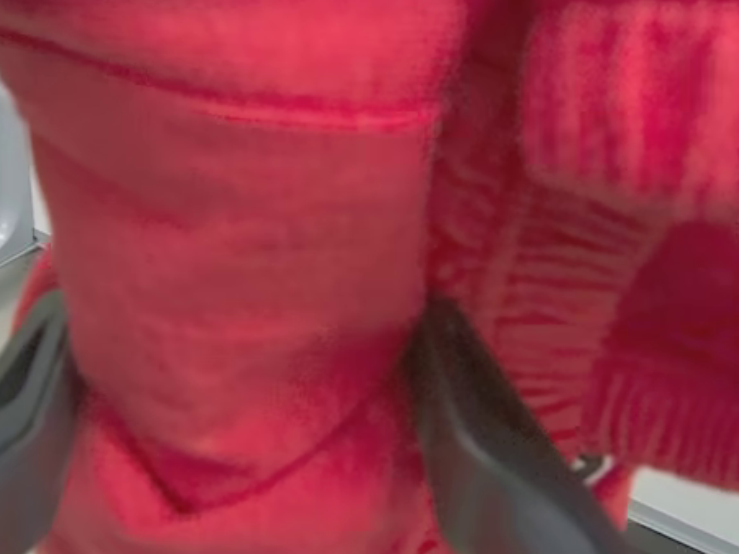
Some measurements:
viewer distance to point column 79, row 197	0.079 metres
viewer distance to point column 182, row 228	0.079 metres
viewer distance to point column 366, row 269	0.087 metres
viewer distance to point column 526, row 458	0.082 metres
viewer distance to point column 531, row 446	0.085 metres
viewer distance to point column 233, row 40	0.072 metres
